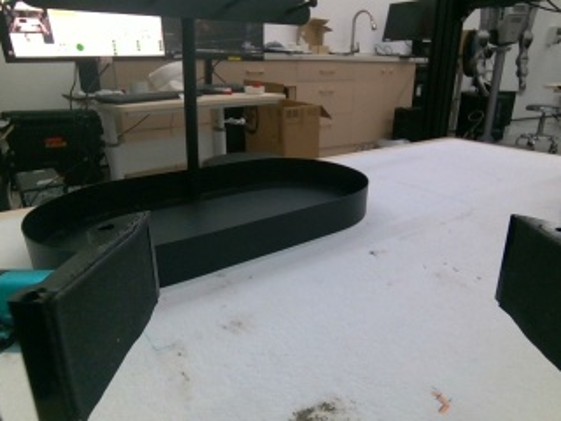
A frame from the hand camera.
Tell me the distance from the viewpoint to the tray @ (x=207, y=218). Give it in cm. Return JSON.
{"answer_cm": 36}

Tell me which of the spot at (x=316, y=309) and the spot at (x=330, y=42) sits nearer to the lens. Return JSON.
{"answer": "spot at (x=316, y=309)"}

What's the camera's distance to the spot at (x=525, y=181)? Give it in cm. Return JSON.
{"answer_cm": 48}

